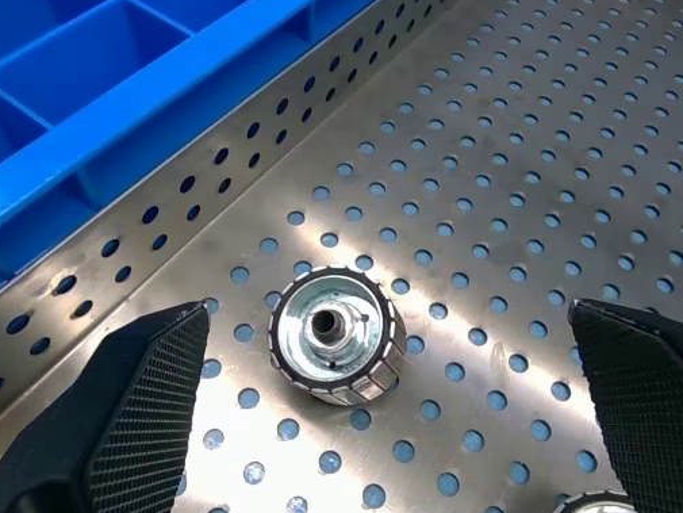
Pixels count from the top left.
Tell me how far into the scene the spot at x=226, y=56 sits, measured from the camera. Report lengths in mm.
168 millimetres

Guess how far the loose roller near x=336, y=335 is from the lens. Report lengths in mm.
161 millimetres

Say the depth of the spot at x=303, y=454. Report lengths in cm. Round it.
17 centimetres

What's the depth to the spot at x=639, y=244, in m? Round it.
0.23 metres

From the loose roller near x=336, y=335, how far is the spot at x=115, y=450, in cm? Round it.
10 centimetres

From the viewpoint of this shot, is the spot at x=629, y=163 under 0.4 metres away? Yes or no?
yes

